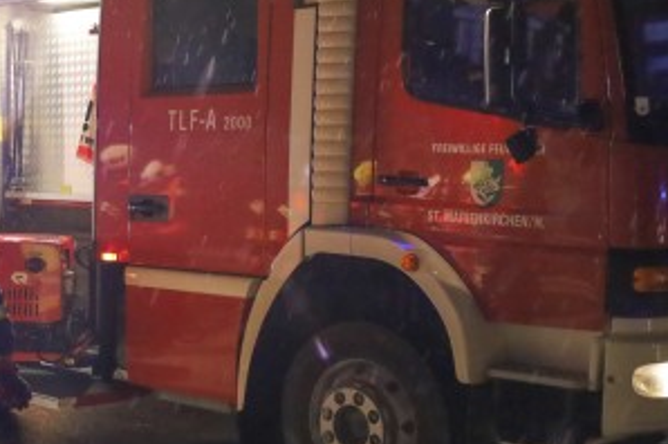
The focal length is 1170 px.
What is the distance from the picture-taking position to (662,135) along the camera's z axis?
4.69m

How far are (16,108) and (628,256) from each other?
4208mm

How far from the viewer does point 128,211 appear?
6171 millimetres

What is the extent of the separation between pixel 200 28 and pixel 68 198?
5.60 feet

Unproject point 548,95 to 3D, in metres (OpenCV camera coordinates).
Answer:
(0.84, -0.50, 4.72)

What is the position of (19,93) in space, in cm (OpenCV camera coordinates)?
(-199, -82, 732)

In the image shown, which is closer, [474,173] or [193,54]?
[474,173]

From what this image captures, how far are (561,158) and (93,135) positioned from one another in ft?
9.78

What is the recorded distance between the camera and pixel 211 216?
580cm

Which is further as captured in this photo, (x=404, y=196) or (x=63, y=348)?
(x=63, y=348)

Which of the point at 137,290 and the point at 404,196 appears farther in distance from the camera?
the point at 137,290

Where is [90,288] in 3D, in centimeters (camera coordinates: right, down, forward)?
(-137, 37, 654)

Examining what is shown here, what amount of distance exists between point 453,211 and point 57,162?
3.13 meters

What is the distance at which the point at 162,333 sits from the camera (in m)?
5.99

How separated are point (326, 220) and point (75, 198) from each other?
2.27 meters

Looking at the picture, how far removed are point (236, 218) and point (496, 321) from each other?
1453 millimetres

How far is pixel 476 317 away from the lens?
16.0ft

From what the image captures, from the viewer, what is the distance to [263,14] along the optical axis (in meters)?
5.63

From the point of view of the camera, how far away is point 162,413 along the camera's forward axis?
7493mm

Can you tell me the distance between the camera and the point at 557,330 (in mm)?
4747

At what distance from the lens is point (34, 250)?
6.66m
